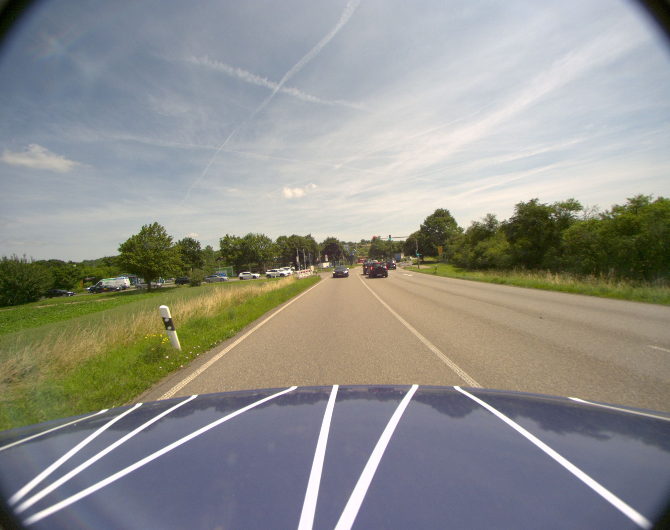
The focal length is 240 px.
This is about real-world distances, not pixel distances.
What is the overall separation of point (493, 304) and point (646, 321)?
131 inches

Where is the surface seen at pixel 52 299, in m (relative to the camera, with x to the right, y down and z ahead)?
(-42.37, 4.73, 35.16)

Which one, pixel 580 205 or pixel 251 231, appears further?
pixel 251 231

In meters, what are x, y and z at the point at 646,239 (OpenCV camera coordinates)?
(17.58, -1.58, 13.33)

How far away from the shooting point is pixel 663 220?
42.3 ft

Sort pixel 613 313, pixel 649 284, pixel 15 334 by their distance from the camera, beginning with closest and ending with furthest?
pixel 613 313 < pixel 649 284 < pixel 15 334

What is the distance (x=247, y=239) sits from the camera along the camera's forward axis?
213 ft

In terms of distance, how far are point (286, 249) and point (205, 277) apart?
33.5 metres

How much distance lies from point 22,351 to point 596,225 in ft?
104

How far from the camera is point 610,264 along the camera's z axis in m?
15.4

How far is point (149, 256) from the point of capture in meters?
35.4

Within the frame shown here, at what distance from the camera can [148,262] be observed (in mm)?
38310

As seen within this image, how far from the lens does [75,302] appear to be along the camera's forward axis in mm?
30880

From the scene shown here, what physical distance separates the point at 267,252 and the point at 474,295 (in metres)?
58.7

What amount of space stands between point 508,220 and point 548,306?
20293 mm

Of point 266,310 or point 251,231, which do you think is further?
point 251,231

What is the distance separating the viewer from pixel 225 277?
1859 inches

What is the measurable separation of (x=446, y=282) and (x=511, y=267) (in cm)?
1641

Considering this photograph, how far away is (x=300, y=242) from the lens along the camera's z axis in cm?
7182

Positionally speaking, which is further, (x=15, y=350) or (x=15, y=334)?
(x=15, y=334)

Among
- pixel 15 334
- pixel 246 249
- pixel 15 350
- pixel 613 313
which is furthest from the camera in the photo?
pixel 246 249

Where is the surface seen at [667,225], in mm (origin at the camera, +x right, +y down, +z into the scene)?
(18122, -2323, 12884)

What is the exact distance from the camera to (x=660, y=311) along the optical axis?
21.3 ft
